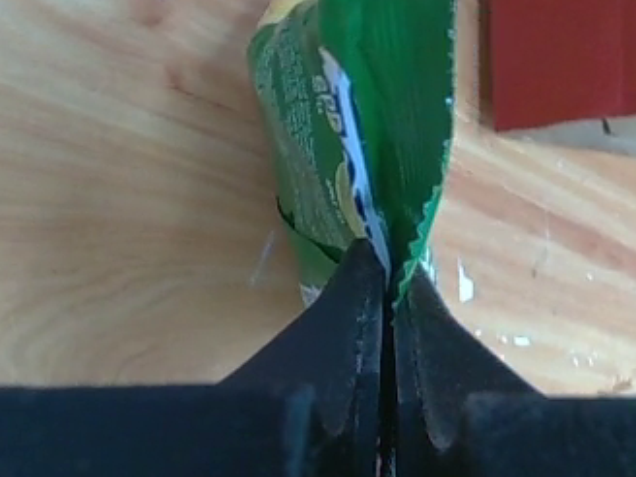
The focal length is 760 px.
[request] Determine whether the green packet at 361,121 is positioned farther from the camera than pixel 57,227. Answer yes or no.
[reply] No
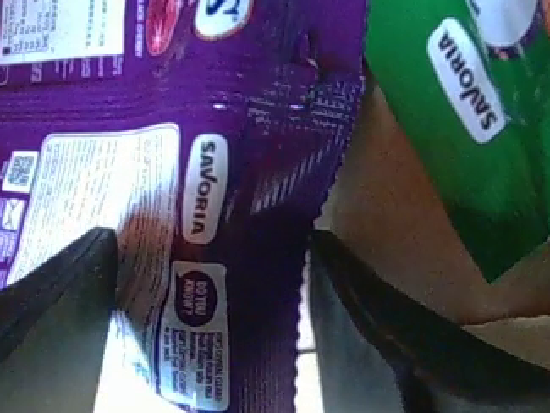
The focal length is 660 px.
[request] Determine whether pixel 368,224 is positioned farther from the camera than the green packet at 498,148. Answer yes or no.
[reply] Yes
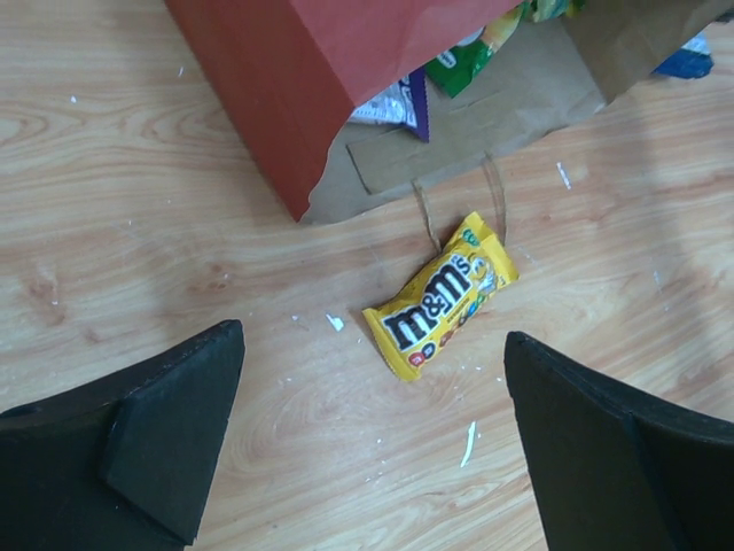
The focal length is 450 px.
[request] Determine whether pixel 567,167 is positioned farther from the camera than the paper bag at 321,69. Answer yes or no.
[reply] Yes
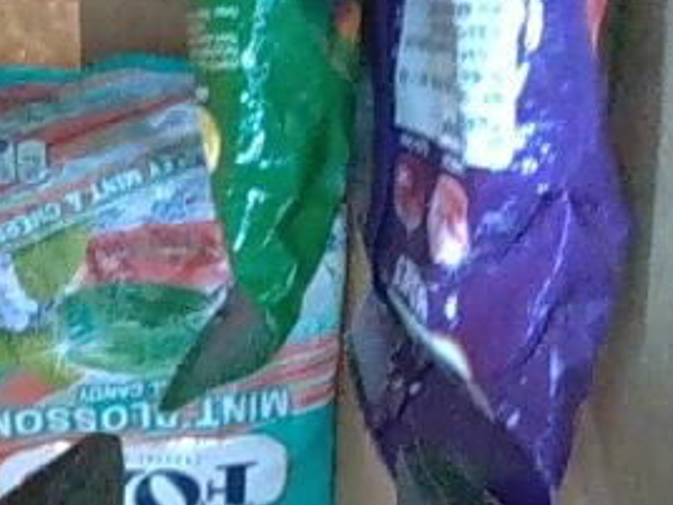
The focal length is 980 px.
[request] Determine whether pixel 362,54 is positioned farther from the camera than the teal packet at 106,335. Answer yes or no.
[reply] No
